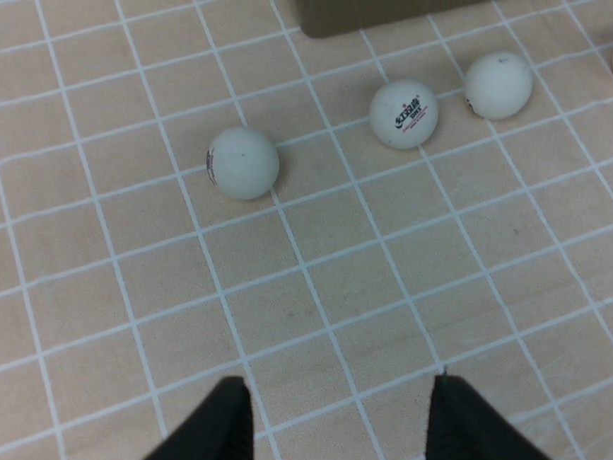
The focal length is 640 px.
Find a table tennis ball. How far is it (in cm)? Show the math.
Location: (403, 105)
Endpoints: (369, 114), (438, 114)
Apparent size = 438 - 369 = 69 px
Real size ≈ 3.9 cm
Distance = focal length · real size / apparent size = 640 · 3.9 / 69 = 36.2 cm
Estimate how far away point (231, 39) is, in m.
0.414
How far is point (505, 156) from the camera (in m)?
0.393
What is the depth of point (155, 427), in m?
0.319
